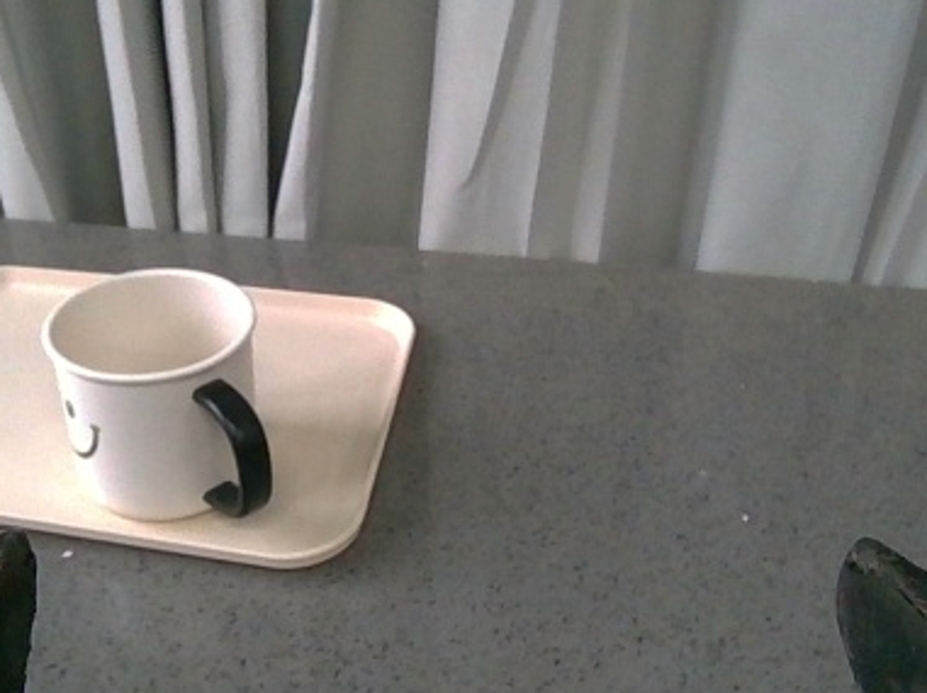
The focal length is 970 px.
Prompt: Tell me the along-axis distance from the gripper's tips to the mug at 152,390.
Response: About 26.2 centimetres.

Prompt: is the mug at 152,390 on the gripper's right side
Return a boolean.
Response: False

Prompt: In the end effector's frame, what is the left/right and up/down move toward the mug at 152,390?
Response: 9.4 centimetres left; 14.6 centimetres down.

